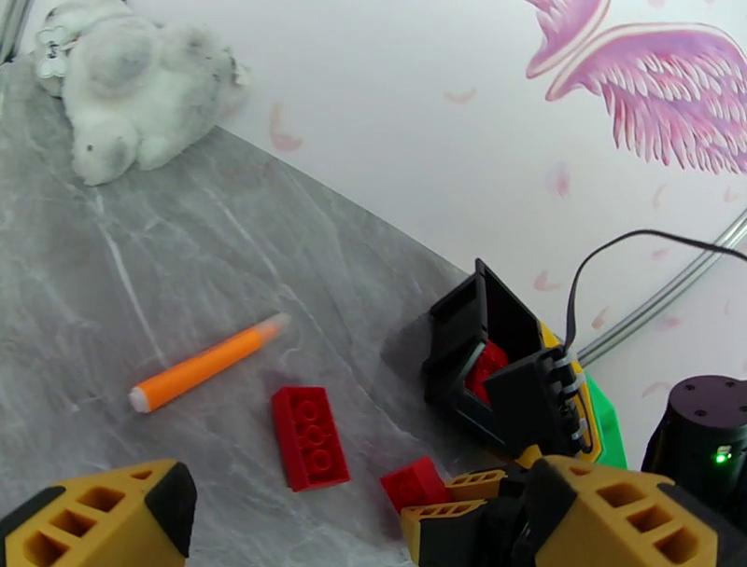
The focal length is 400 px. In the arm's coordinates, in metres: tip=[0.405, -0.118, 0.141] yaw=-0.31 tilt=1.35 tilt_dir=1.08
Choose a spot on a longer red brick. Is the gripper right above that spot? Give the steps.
Longer red brick: pixel (311, 436)
Spot straight below the gripper: (204, 531)
Gap right in the picture ≈ 0.052 m
Gap up in the picture ≈ 0.072 m
Picture right, in the arm's axes = (cos(yaw), sin(yaw)) = (cos(-0.31), sin(-0.31)) = (0.952, -0.305)
Picture up, in the arm's axes = (-sin(yaw), cos(yaw)) = (0.305, 0.952)
Move = gap right × picture right + gap up × picture up = 0.052 × (0.952, -0.305) + 0.072 × (0.305, 0.952) = (0.071, 0.053) m
New position = tip + move = (0.405, -0.118) + (0.071, 0.053) = (0.476, -0.065) m
Distance to move = √(0.071² + 0.053²) = 0.089 m
Lined up (within 0.02 m)? 0.089 ≥ 0.02, so no
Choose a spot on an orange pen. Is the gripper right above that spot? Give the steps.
Orange pen: pixel (208, 363)
Spot straight below the gripper: (204, 531)
Gap right in the picture ≈ -0.021 m
Gap up in the picture ≈ 0.096 m
Picture right, in the arm's axes = (cos(yaw), sin(yaw)) = (cos(-0.31), sin(-0.31)) = (0.952, -0.305)
Picture up, in the arm's axes = (-sin(yaw), cos(yaw)) = (0.305, 0.952)
Move = gap right × picture right + gap up × picture up = -0.021 × (0.952, -0.305) + 0.096 × (0.305, 0.952) = (0.009, 0.098) m
New position = tip + move = (0.405, -0.118) + (0.009, 0.098) = (0.414, -0.020) m
Distance to move = √(0.009² + 0.098²) = 0.098 m
Lined up (within 0.02 m)? 0.098 ≥ 0.02, so no
